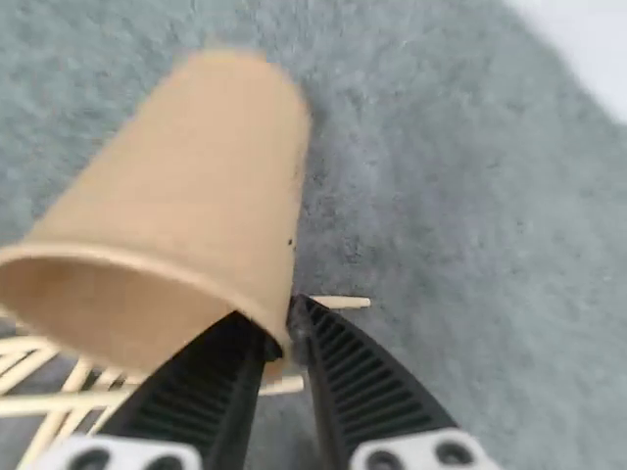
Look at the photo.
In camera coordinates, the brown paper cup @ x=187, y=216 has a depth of 4 in.
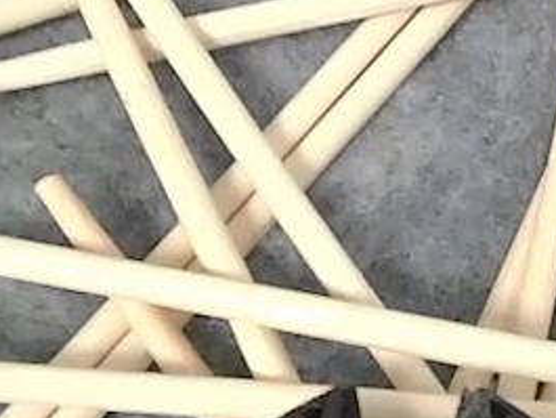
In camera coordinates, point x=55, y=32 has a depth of 7 in.
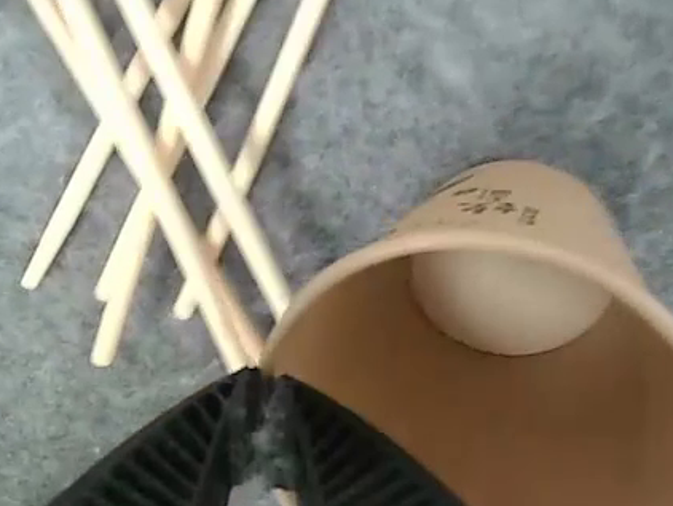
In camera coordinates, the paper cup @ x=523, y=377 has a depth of 8 in.
